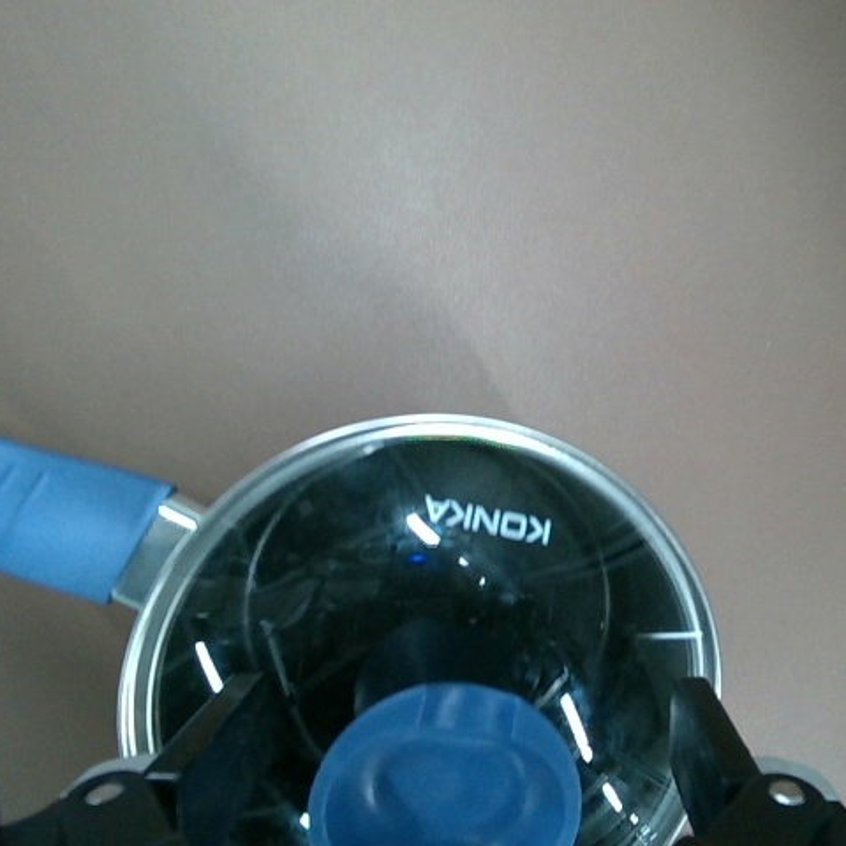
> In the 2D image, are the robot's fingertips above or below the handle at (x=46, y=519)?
Below
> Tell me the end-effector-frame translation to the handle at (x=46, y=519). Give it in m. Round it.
Left 0.11 meters; up 0.04 meters; forward 0.02 meters
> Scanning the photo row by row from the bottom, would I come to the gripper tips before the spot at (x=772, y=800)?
No
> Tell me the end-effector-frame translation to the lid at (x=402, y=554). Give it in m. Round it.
Left 0.02 meters; up 0.02 meters; forward 0.04 meters
